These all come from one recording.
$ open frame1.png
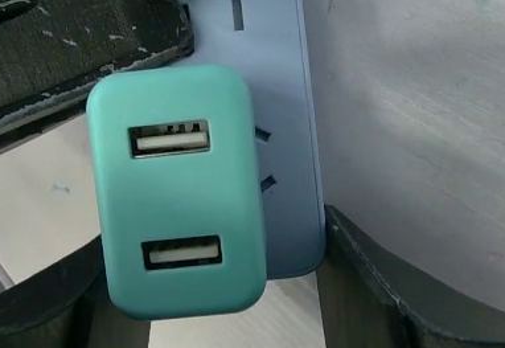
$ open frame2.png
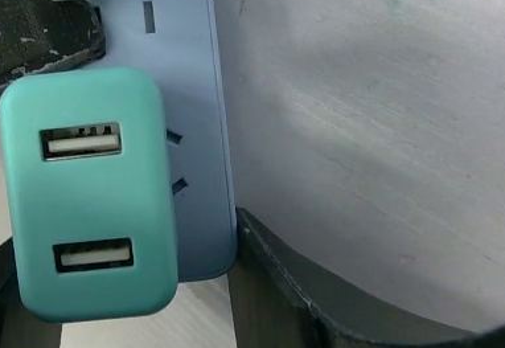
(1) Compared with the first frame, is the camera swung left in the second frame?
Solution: No.
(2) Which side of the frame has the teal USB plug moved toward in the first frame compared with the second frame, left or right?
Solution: Right.
